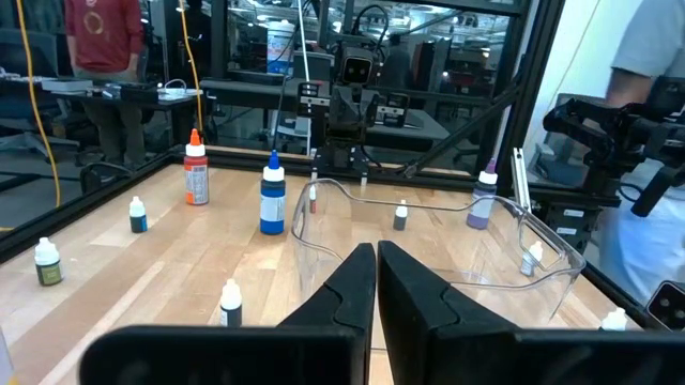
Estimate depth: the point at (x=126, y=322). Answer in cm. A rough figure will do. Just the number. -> 32
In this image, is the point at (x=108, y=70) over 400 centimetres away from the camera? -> no
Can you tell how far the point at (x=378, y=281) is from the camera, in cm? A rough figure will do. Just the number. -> 9
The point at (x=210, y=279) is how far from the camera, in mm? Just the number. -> 398
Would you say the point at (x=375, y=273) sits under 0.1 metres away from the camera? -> yes
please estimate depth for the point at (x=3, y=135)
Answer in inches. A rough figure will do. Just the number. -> 120
